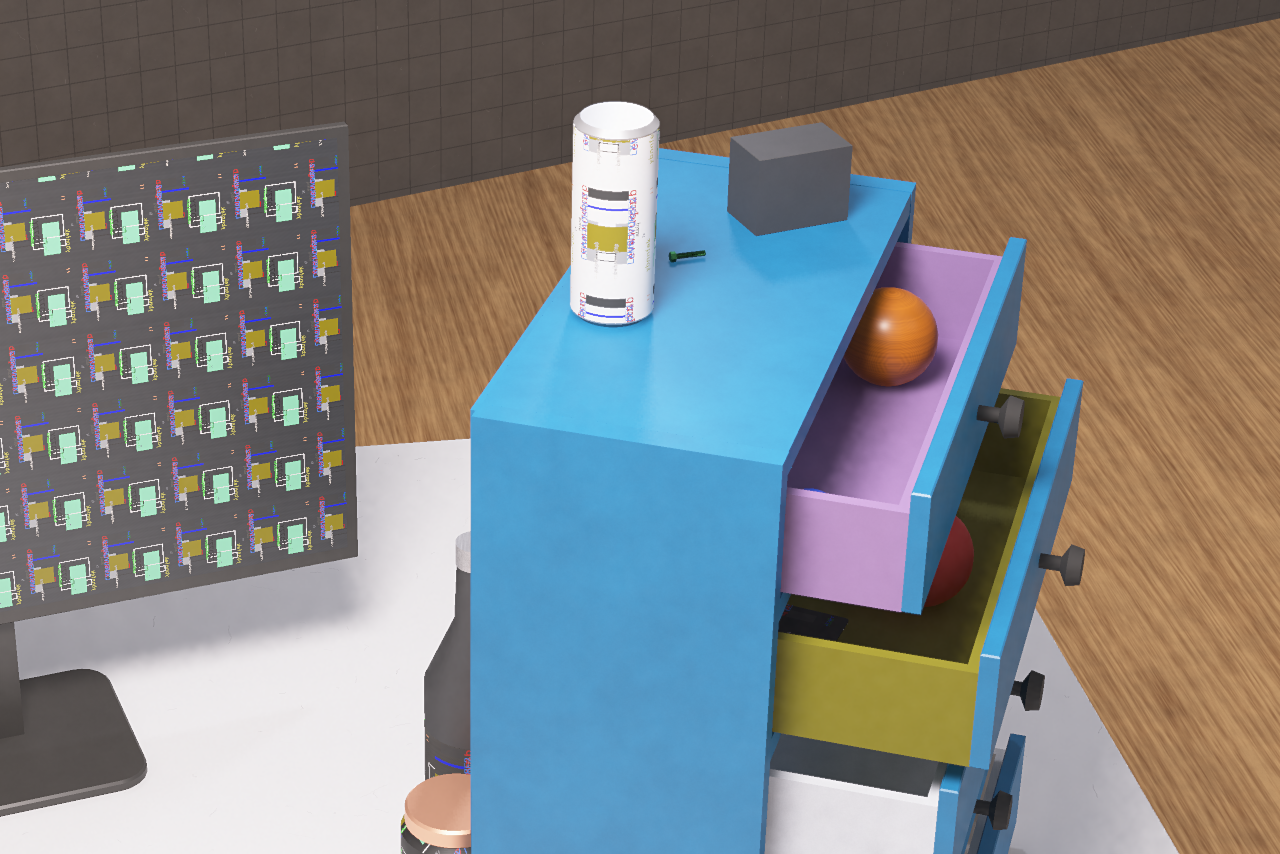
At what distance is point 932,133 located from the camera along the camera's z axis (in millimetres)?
5034

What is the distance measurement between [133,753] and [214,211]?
1.476ft

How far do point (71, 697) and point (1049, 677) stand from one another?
2.673ft

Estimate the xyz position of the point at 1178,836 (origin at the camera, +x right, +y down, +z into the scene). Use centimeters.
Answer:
(61.3, 46.6, 325.7)

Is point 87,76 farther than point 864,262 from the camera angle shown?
Yes

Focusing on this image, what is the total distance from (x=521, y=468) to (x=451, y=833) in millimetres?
378

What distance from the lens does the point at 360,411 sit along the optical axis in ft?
13.400

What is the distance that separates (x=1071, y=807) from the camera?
2.258 meters

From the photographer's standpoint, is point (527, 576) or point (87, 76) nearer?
point (527, 576)

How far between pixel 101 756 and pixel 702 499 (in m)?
0.780

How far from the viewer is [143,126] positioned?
444.0 cm

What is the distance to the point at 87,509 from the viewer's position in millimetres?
2205

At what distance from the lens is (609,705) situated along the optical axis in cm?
176.4

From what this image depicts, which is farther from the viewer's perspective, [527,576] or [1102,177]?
[1102,177]

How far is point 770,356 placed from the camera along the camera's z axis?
1.772m

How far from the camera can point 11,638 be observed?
224.3cm

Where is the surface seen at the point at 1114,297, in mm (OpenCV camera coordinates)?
(743, -203, 4478)
